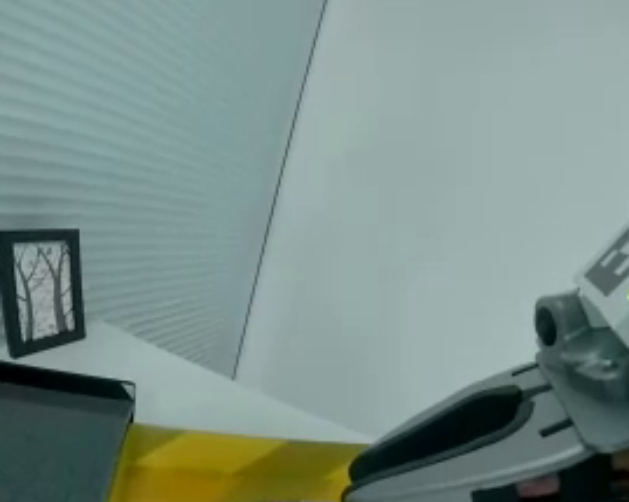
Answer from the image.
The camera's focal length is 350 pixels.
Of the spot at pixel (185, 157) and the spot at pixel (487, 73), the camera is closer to the spot at pixel (185, 157).
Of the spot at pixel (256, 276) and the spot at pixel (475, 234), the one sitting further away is the spot at pixel (256, 276).
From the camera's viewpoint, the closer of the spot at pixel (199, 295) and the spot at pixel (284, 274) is the spot at pixel (199, 295).
